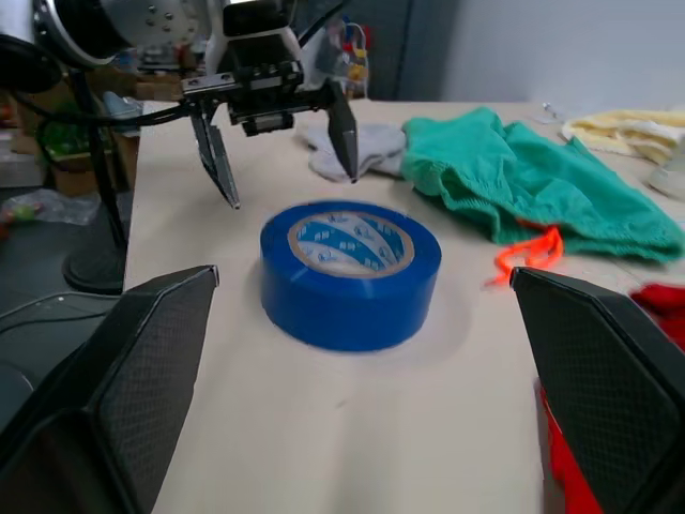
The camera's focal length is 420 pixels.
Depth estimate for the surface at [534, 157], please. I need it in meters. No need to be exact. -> 0.48 meters
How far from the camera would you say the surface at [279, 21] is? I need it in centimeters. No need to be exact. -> 25 centimeters
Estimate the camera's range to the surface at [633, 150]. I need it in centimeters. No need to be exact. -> 66 centimeters
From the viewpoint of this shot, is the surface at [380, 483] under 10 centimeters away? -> No
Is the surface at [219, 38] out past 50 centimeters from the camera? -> No
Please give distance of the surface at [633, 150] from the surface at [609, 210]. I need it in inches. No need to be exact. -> 13 inches
